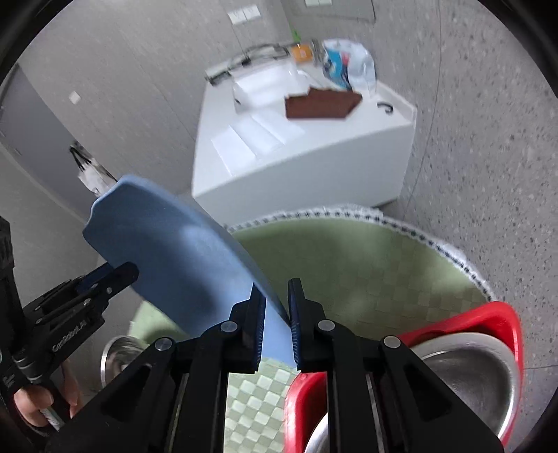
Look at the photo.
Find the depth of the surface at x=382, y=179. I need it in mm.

approx. 576 mm

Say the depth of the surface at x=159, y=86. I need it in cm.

approx. 104.0 cm

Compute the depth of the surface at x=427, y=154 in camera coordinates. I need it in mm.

approx. 417 mm

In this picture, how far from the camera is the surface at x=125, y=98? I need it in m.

approx. 1.007 m

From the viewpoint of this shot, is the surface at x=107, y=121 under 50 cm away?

nope

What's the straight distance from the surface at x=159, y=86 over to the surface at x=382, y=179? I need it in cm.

approx. 143.1 cm

